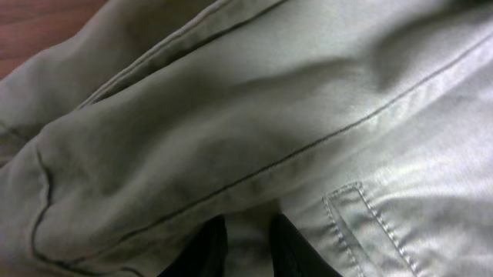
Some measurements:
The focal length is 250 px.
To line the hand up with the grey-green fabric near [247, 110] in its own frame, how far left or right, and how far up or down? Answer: 1 mm right, 42 mm up
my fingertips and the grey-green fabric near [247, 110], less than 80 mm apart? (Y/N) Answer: Y
